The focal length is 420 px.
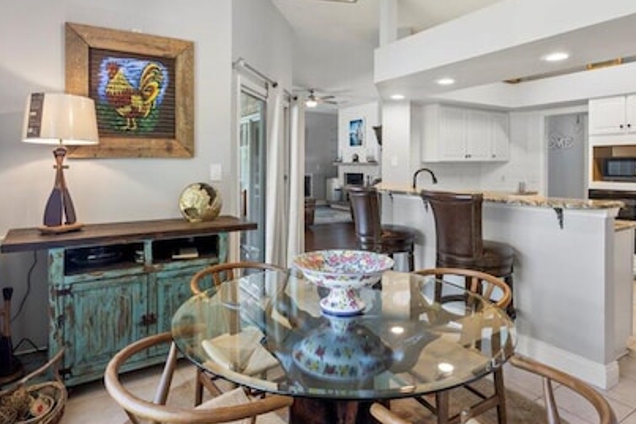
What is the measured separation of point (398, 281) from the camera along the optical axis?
2346 mm

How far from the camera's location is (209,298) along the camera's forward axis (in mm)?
1984

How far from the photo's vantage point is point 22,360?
2595mm

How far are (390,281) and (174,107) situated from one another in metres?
1.92

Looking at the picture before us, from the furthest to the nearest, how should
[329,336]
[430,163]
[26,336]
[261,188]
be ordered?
[430,163] → [261,188] → [26,336] → [329,336]

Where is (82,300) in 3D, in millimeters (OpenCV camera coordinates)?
(-1293, 476, 2359)

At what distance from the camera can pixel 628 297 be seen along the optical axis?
2.93 metres

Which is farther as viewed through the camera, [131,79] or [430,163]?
[430,163]

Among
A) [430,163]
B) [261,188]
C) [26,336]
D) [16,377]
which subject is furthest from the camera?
[430,163]

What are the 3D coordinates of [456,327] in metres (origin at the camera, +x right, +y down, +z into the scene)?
(0.55, 0.45, 1.71)

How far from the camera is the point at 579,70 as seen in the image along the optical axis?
18.1 feet

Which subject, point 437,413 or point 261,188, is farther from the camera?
point 261,188

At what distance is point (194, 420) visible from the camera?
1.02 meters

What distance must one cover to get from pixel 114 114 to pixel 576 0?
113 inches

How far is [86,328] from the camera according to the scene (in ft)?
7.81

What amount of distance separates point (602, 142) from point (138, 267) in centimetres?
525

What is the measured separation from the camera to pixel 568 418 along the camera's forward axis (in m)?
2.26

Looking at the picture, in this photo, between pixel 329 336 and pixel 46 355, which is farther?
pixel 46 355

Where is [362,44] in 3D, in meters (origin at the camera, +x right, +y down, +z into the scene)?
(0.56, -2.12, 5.16)

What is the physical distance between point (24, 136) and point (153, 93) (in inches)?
34.2

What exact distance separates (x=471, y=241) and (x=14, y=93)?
2936 mm

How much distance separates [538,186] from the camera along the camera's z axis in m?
6.19

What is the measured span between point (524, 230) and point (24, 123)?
3252 millimetres
